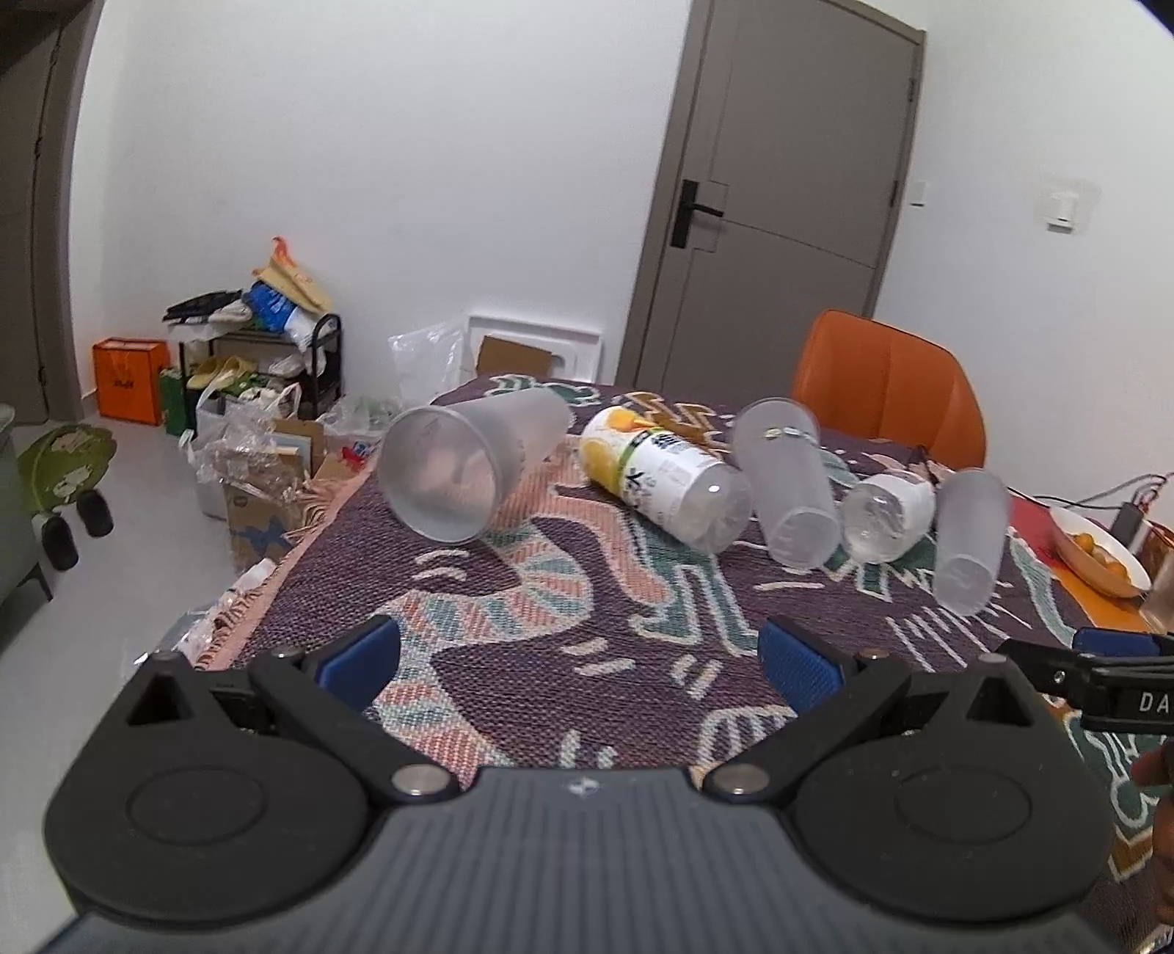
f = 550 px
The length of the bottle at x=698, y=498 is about 13.6cm.
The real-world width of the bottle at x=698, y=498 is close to 5.8cm.
